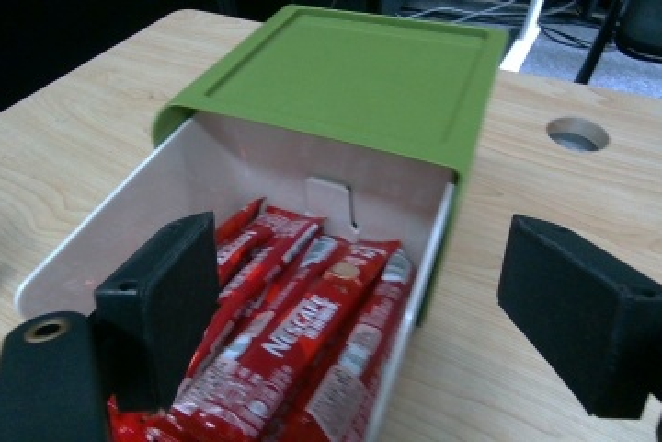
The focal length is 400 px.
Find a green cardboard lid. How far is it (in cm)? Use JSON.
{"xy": [376, 81], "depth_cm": 19.7}
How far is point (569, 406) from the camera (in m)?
0.210
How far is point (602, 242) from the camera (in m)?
0.275
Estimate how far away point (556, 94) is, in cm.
39.0
